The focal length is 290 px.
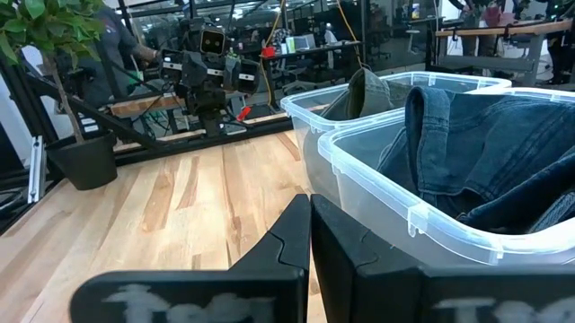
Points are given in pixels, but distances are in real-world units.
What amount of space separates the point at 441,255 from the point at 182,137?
756mm

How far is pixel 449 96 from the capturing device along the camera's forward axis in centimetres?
28.5

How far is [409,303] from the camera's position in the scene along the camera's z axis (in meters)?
0.040

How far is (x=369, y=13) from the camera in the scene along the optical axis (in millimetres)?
4512

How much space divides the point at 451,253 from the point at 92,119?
751 mm

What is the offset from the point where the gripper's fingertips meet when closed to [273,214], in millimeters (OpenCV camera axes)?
(-29, 63, 320)

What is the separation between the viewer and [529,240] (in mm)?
121

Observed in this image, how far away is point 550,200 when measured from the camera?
6.66 inches

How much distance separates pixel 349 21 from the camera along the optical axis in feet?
15.060

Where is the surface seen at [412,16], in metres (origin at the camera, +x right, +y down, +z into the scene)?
(1.802, -2.032, 4.103)

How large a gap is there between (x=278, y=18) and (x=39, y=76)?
4419 millimetres

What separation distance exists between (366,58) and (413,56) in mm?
752

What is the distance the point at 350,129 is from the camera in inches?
11.18

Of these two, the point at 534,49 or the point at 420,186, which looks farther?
the point at 534,49

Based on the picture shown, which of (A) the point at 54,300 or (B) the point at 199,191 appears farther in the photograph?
(B) the point at 199,191

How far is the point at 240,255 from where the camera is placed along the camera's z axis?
35.8 cm

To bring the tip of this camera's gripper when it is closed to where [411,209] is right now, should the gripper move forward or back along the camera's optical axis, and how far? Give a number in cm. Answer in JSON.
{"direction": "forward", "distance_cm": 4.3}

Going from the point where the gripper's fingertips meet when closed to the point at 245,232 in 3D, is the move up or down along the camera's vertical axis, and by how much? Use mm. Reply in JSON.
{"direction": "down", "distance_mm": 82}

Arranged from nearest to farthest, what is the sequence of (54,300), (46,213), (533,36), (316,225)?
(316,225) → (54,300) → (46,213) → (533,36)

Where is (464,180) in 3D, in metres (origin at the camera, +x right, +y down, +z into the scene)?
(0.162, 0.019, 0.261)

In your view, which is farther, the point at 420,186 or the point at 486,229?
the point at 420,186

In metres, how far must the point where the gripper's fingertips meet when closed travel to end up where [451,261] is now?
0.077

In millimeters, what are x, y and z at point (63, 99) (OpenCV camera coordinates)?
(-466, -126, 602)

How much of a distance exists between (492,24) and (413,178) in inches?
142.67

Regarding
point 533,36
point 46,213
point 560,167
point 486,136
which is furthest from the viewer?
point 533,36

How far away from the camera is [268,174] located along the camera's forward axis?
21.87 inches

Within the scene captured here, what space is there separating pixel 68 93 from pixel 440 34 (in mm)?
3871
